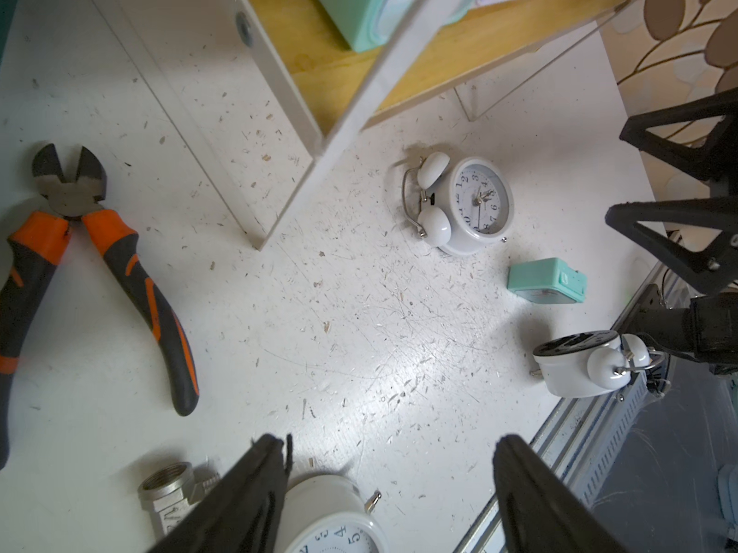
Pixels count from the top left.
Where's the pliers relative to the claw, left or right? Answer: To bring the tool in line with the pliers, nudge it left.
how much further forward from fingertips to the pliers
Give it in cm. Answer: Counting only the direction the gripper points, the pliers are ahead of the jaw tips by 8.5 cm.
